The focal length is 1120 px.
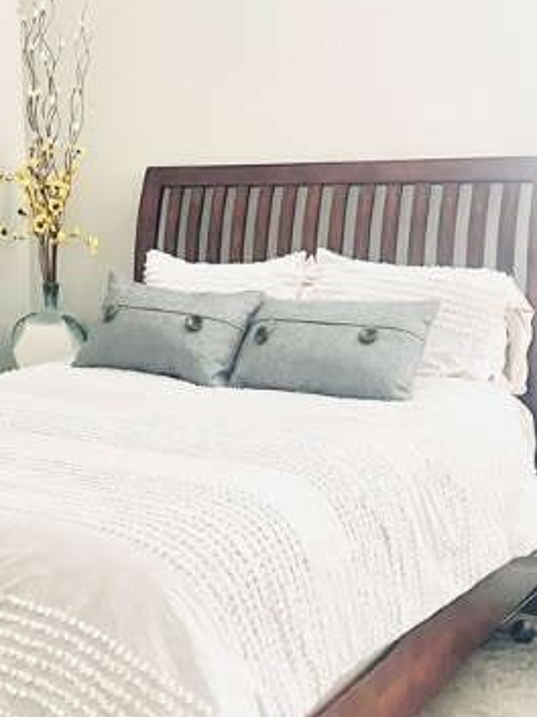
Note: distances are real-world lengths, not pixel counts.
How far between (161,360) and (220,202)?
0.97 meters

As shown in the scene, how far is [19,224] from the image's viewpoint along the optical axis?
4750 millimetres

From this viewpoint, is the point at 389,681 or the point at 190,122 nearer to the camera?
the point at 389,681

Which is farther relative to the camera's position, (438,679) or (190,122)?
(190,122)

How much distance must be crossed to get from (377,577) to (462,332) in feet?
3.84

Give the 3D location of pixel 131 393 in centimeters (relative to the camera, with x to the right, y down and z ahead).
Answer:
(-40, 10, 321)

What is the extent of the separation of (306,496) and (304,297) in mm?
1391

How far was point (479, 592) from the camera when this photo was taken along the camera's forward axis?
3.04 meters

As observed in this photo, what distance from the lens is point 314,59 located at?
4.02m

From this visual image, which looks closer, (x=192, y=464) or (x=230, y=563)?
(x=230, y=563)

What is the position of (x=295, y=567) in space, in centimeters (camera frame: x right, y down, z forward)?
(5, 39, 212)

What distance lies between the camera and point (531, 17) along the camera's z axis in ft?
11.7

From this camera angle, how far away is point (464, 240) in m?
3.72

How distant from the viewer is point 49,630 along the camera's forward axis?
1.86 meters

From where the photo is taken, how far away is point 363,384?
3.11m

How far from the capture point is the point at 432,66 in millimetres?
3781

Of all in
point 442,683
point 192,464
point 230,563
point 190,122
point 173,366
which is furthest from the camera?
point 190,122

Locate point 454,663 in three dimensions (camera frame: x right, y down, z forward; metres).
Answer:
(0.47, 0.77, 2.94)

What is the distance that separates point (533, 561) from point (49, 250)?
2180 millimetres

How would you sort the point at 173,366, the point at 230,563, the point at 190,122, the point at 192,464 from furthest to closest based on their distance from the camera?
the point at 190,122 → the point at 173,366 → the point at 192,464 → the point at 230,563

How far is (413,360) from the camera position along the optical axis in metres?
3.16

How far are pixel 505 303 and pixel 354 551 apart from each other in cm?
133

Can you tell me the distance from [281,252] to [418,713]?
1722 mm
